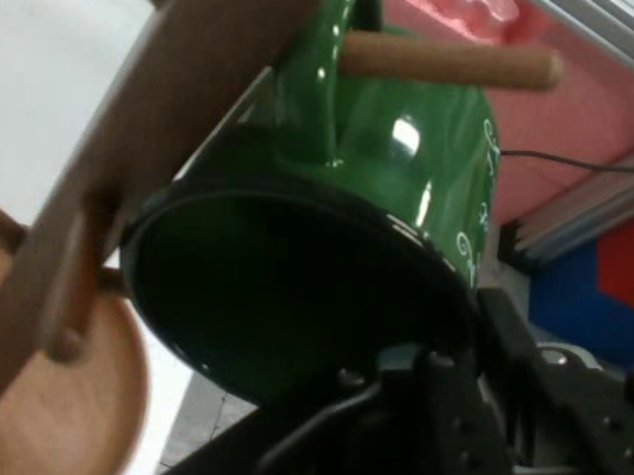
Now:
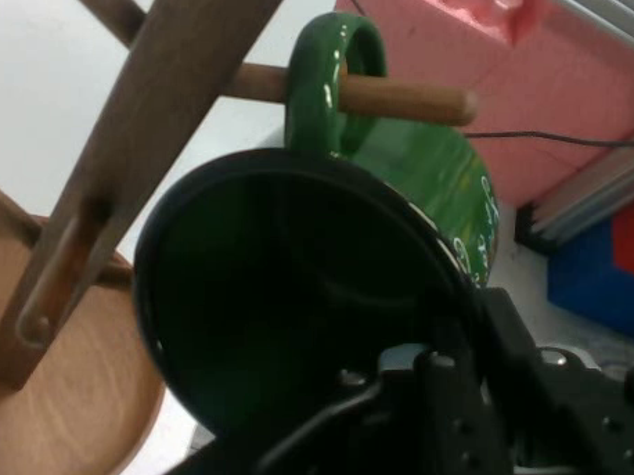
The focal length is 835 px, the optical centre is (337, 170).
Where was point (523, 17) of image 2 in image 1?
[519, 31]
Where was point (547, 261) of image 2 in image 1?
[529, 281]
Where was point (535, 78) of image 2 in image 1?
[527, 94]
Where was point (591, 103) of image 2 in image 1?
[583, 122]
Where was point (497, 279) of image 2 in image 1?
hidden
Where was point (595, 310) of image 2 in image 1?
[577, 333]
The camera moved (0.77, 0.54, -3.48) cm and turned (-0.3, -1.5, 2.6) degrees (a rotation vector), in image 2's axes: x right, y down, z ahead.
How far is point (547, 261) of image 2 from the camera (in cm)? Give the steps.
In image 1: (529, 281)
Lens distortion: small
With the camera's turn undone = (529, 281) rotated by (0.3, 1.5, -2.6) degrees = (557, 268)
Parallax in x = 557 - 547 = 10 px
Pixels from centre = 557 - 337 = 220 px
Depth = (focal length * move right - pixels from centre * move ahead) / parallax = (835 * 0.77 - 220 * (-3.48)) / 10 = (642.95 - (-765.6)) / 10 = 1408.55 / 10 = 140.9 cm
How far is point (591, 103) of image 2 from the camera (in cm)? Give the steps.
In image 1: (583, 122)
Lens distortion: small
With the camera's turn undone = (583, 122) rotated by (0.3, 1.5, -2.6) degrees = (604, 106)
Parallax in x = 604 - 591 = 13 px
Pixels from centre = 604 - 337 = 267 px
Depth = (focal length * move right - pixels from centre * move ahead) / parallax = (835 * 0.77 - 267 * (-3.48)) / 13 = (642.95 - (-929.16)) / 13 = 1572.11 / 13 = 120.9 cm
